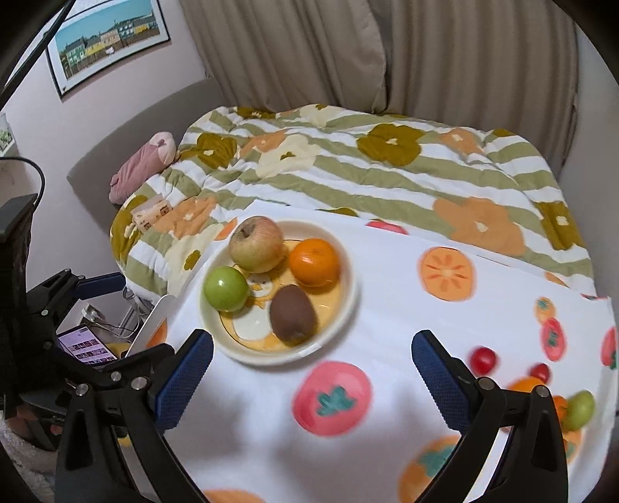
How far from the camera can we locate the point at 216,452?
0.185 meters

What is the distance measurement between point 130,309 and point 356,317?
54.16 inches

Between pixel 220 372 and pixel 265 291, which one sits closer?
pixel 220 372

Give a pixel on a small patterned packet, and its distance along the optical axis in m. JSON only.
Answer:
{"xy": [151, 213], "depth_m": 0.709}

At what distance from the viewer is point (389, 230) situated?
0.340 meters

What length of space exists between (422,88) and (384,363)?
121.5 cm

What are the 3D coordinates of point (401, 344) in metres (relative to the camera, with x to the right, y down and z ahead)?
(0.099, 0.086, 0.232)

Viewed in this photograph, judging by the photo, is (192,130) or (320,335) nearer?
(320,335)

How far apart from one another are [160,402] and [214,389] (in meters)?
0.211

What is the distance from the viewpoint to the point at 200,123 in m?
1.004

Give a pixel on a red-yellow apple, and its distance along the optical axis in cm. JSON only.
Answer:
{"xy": [256, 244], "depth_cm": 26.7}

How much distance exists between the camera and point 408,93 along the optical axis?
879 mm

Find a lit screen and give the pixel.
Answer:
(87, 345)

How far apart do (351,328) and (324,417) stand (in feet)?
0.335

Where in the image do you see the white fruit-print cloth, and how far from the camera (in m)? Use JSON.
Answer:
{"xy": [387, 310], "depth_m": 0.258}

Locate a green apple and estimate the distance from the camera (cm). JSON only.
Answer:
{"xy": [225, 288], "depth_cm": 25.6}

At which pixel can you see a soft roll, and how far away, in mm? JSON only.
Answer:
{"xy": [141, 170], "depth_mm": 779}

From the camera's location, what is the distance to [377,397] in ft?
0.667

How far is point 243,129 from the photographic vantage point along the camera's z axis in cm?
103.8

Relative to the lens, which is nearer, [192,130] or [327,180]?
[327,180]

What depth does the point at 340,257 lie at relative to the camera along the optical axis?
283 millimetres

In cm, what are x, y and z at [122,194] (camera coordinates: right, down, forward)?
(-82.8, -31.3, 77.3)

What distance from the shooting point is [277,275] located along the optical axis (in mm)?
307
